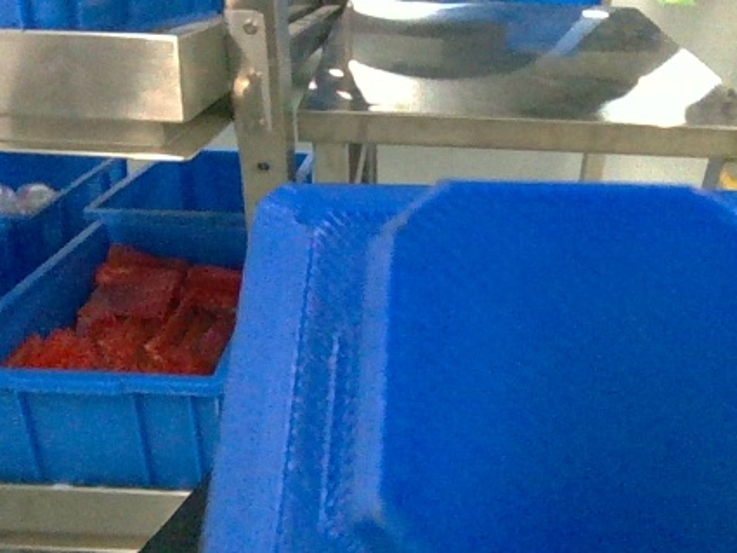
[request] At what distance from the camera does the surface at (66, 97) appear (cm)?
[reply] 57.4 centimetres
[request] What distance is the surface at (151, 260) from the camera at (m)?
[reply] 1.224 metres
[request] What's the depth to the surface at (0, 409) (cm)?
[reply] 86.0 centimetres
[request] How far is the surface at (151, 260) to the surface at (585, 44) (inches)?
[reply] 31.4 inches
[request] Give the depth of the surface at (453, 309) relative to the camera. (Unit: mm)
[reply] 69 millimetres
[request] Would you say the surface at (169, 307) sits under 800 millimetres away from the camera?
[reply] No
